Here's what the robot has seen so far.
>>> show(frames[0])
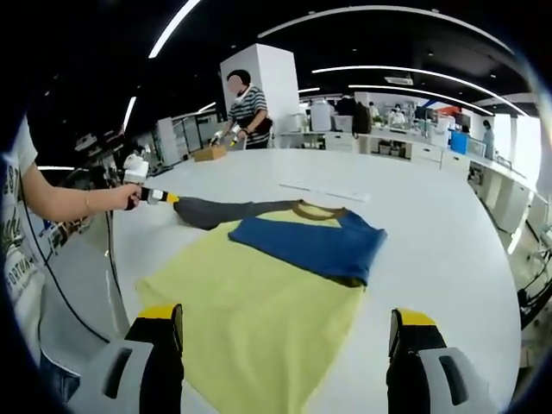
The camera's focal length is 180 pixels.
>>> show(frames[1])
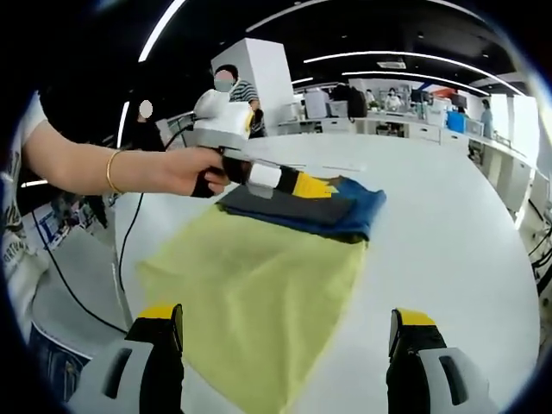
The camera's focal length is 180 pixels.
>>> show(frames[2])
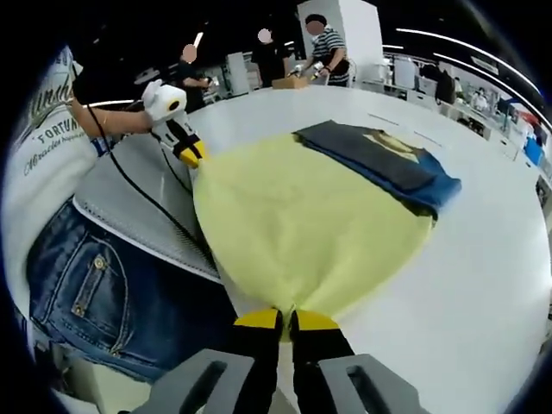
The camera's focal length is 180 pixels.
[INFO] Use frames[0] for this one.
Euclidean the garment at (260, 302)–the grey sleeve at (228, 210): 0.32 metres
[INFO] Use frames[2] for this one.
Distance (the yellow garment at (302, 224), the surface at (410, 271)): 0.12 metres
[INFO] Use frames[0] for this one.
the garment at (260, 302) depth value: 0.24 metres
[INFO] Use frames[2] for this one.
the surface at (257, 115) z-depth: 0.60 metres
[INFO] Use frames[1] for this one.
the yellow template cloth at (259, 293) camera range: 0.20 metres
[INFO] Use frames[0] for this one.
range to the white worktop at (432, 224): 0.32 metres
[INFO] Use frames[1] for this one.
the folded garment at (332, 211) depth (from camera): 0.30 metres
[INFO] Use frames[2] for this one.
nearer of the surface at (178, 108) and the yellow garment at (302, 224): the yellow garment at (302, 224)
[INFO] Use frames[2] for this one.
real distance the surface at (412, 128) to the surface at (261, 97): 0.98 metres
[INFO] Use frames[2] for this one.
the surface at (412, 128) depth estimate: 0.39 metres
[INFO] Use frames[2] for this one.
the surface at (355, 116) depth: 0.47 metres
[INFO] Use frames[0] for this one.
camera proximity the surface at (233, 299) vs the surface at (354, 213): the surface at (233, 299)
